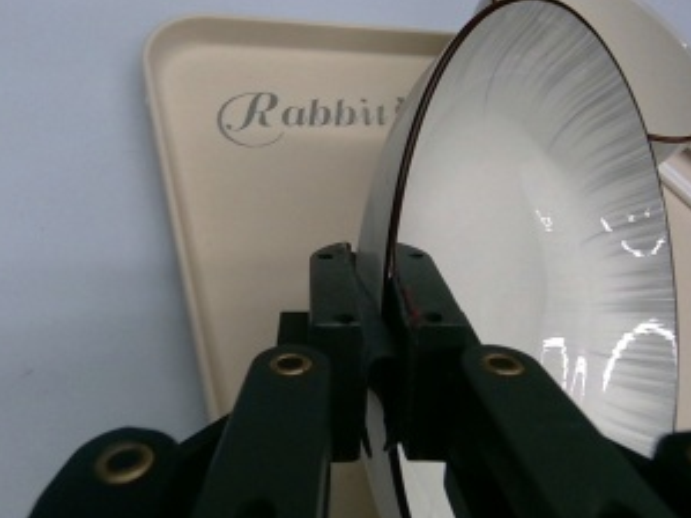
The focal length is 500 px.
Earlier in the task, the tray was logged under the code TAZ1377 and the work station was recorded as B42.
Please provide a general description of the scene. A dark gripper holds a glossy white dish with a dark brown rim, tilted on its edge. Behind it, a beige tray with grey lettering rests on a pale surface, and part of another dark-rimmed dish is visible at the upper right.
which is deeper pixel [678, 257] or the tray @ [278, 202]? pixel [678, 257]
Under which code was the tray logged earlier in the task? TAZ1377
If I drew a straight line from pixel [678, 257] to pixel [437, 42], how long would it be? 17.8 cm
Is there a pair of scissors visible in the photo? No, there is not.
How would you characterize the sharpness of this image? The image is somewhat soft and low in resolution, although the main shapes remain clear.
